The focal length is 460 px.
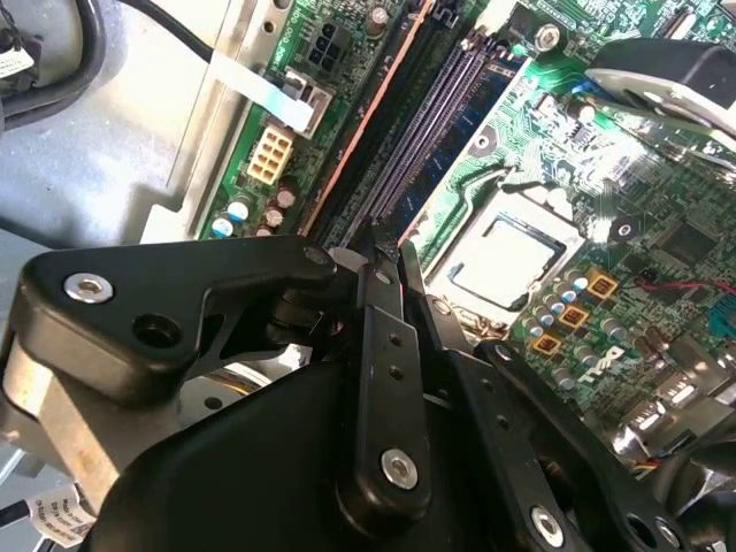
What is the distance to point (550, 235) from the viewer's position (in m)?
0.187

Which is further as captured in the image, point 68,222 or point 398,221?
point 68,222

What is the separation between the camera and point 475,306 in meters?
0.205

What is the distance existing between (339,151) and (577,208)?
101mm

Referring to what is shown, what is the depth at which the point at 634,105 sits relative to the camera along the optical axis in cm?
13.7

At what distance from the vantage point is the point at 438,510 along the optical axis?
6.8 cm

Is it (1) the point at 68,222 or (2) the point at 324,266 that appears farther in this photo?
(1) the point at 68,222

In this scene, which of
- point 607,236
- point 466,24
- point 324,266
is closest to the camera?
point 324,266

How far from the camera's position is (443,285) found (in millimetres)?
199

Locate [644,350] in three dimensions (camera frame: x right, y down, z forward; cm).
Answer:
(13.8, 3.7, 22.4)

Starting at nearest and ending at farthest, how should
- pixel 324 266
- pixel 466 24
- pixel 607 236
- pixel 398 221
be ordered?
pixel 324 266 < pixel 466 24 < pixel 398 221 < pixel 607 236

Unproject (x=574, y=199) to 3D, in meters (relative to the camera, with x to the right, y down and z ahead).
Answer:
(0.084, -0.031, 0.184)

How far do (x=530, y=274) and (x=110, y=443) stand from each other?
0.173m

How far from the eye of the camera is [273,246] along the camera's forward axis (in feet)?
0.353

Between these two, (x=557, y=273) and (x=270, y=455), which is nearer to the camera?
(x=270, y=455)

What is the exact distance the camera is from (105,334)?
0.064 meters

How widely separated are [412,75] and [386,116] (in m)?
0.016

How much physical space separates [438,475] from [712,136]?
3.74 inches

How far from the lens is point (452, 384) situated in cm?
9.3

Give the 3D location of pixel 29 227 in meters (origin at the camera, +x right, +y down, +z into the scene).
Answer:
(-0.152, -0.022, 0.202)

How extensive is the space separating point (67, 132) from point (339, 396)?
0.568ft

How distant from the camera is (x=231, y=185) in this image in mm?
177

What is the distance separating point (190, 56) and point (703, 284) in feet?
0.789
